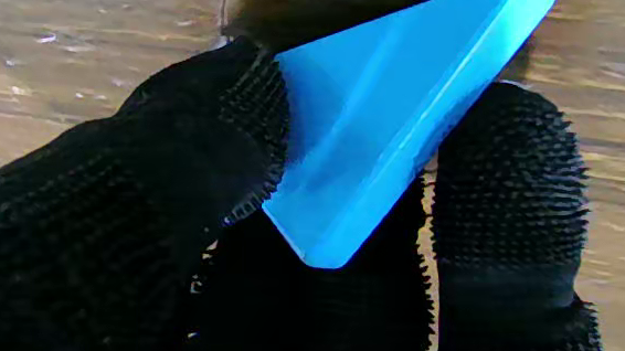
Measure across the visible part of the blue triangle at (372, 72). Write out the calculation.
Actual size ≈ 2.3 cm
Endpoints: (327, 37), (446, 132)
Size in pixels = √((446 − 327)² + (132 − 37)²) = 152 px
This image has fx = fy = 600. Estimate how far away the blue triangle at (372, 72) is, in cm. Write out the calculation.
Distance = focal length × actual size / size in pixels = 600 × 2.3 / 152 = 9.1 cm
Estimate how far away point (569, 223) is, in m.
0.086
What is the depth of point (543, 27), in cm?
7.7
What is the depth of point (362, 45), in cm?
8.8
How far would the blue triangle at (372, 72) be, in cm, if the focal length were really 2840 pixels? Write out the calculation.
Distance = focal length × actual size / size in pixels = 2840 × 2.3 / 152 = 43.0 cm
